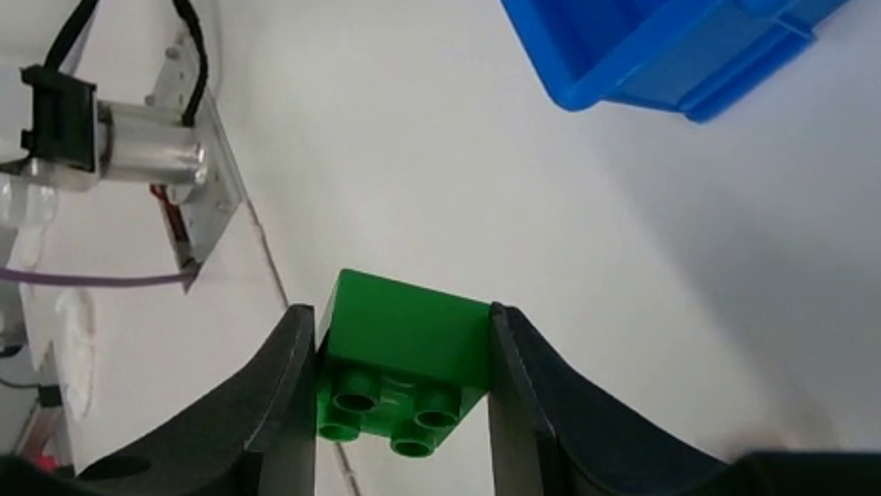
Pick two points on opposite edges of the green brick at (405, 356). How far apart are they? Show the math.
Physical span ~ 3.2 cm
Edge pixels: (388, 439), (421, 286)
Span in pixels = sqrt((421 - 388)**2 + (439 - 286)**2) = 157 px
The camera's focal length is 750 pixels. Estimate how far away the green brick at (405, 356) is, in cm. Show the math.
Depth = focal length * physical span / span in pixels = 750 * 3.2 / 157 = 15.3 cm
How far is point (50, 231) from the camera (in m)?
0.99
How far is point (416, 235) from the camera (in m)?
0.43
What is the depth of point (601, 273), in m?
0.34
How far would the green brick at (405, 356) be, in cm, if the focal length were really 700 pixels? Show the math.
Depth = focal length * physical span / span in pixels = 700 * 3.2 / 157 = 14.3 cm
